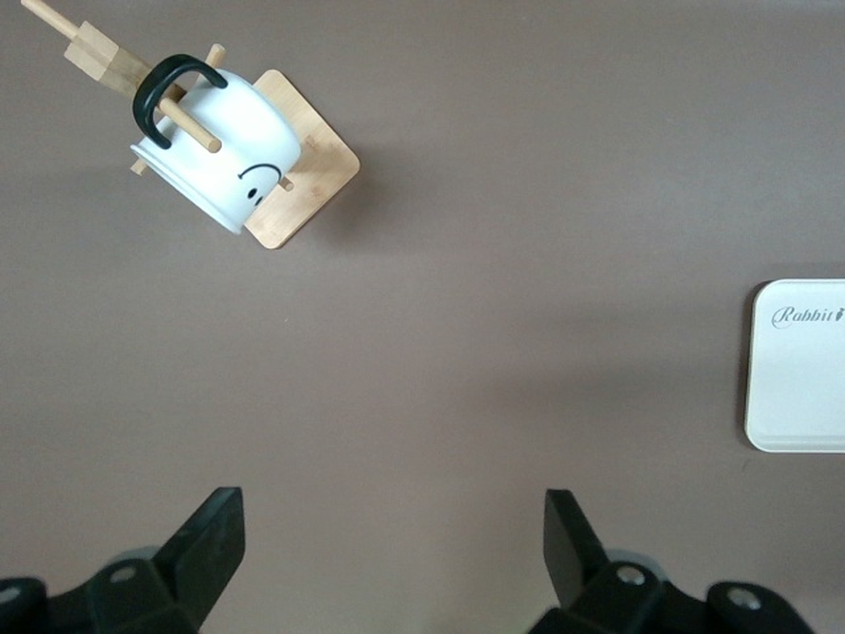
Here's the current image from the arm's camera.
**If we only count the gripper's forward direction, how far is the white cup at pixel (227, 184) from the fingertips? Report lengths in cm. Just the number.**
20.8

**The white cup, left or right of the fingertips, and how much? Report lengths in cm.**
13.0 left

**Homework: in the wrist camera image, how far above or below the gripper axis is the white cup? Report lengths in cm.**
14.2 up

